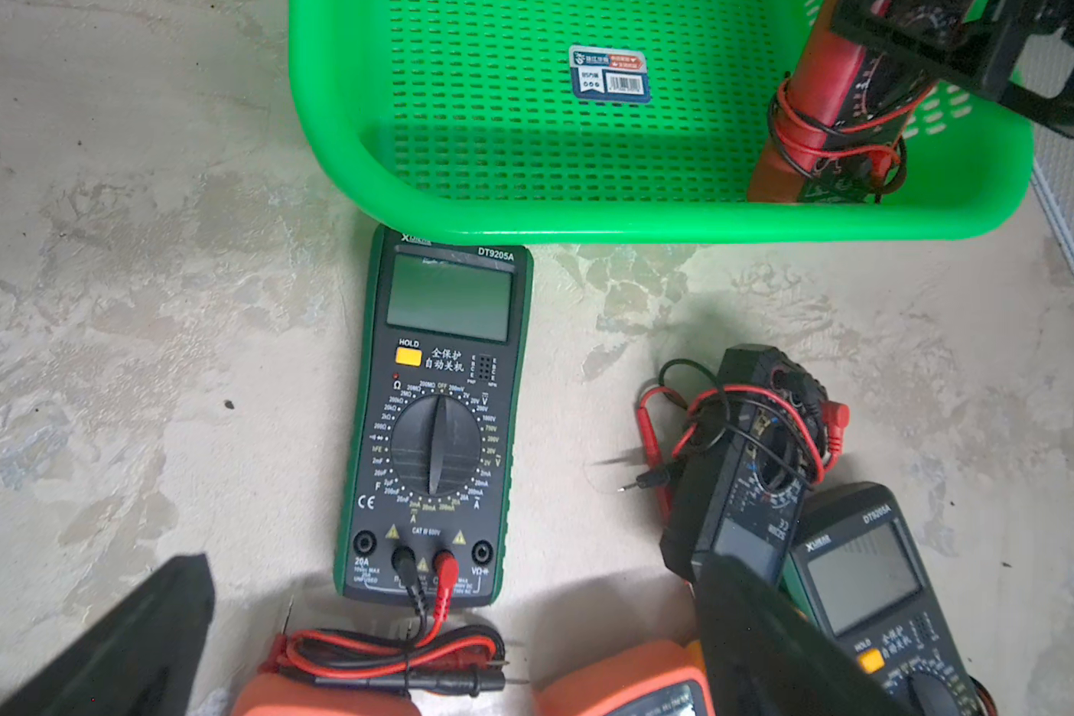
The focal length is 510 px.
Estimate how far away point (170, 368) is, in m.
0.25
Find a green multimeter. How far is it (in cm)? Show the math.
Pixel: (447, 295)
Opposite edges: (356, 411), (512, 430)
Span in pixels = sqrt((512 - 356)**2 + (430 - 411)**2) = 157 px
True span ~ 7.6 cm
Distance = focal length * true span / span in pixels = 510 * 7.6 / 157 = 24.7 cm
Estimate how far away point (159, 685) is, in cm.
7.9
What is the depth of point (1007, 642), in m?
0.32
